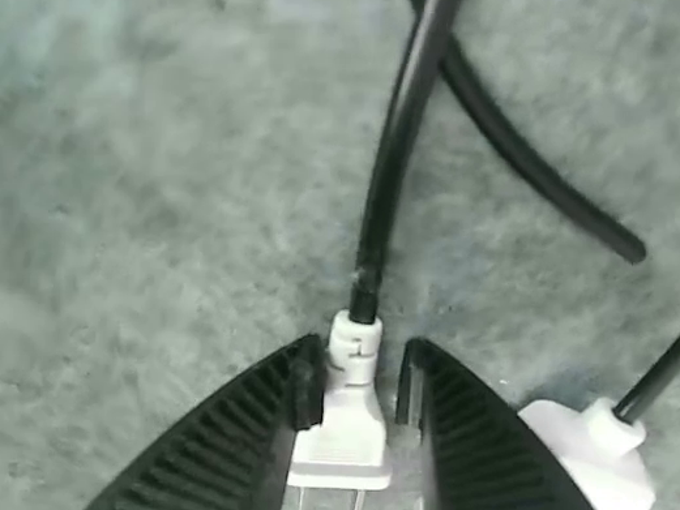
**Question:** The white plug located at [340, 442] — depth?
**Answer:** 12.2 centimetres

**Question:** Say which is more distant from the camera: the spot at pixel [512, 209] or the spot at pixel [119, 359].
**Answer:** the spot at pixel [119, 359]

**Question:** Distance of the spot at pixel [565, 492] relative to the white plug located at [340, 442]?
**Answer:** 5.1 centimetres

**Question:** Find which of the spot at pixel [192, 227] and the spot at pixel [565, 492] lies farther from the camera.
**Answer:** the spot at pixel [192, 227]

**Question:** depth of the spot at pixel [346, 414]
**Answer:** 11.8 centimetres

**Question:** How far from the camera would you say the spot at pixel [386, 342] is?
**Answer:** 11.8 centimetres

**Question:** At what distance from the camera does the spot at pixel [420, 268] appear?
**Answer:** 11.0 centimetres

